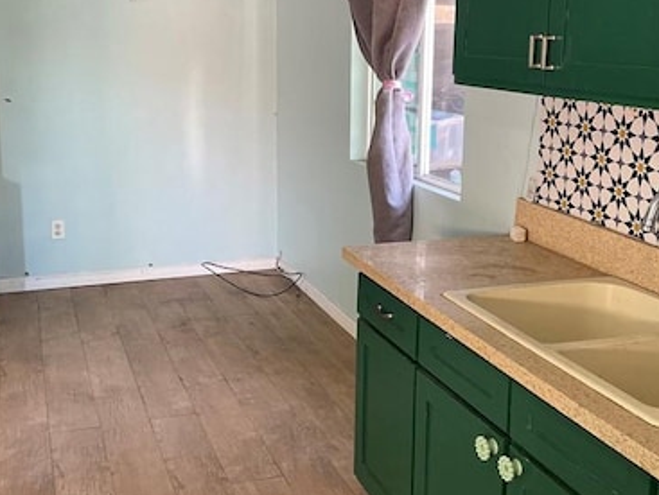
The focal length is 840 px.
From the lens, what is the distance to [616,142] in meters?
2.40

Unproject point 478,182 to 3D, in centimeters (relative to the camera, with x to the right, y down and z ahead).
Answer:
(54, -24, 310)

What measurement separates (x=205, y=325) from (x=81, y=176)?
49.4 inches

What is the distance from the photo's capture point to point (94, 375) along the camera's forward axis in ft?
12.6

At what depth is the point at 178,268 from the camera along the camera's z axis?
5289 millimetres

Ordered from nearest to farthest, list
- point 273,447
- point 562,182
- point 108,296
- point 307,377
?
point 562,182 < point 273,447 < point 307,377 < point 108,296

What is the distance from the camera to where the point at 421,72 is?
3.67m

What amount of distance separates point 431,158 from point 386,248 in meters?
1.19

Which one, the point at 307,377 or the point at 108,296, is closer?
the point at 307,377

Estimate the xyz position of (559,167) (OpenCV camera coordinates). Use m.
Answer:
(0.71, -0.25, 2.64)

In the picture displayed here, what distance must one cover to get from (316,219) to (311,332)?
68 centimetres

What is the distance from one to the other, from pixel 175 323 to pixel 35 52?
1733mm

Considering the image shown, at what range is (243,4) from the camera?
5020 mm

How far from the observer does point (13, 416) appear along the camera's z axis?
3.42m

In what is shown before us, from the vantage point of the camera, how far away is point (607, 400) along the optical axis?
1613 millimetres

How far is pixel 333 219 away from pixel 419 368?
2.24 metres

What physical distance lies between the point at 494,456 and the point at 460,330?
0.94 ft

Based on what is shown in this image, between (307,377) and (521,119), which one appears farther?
(307,377)

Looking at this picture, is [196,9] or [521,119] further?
[196,9]

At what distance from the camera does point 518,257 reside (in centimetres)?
258

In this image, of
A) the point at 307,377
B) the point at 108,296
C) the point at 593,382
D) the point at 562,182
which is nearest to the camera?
the point at 593,382

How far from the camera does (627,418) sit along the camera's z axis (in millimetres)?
1541

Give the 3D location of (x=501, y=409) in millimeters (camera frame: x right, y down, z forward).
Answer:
(379, 357, 1907)
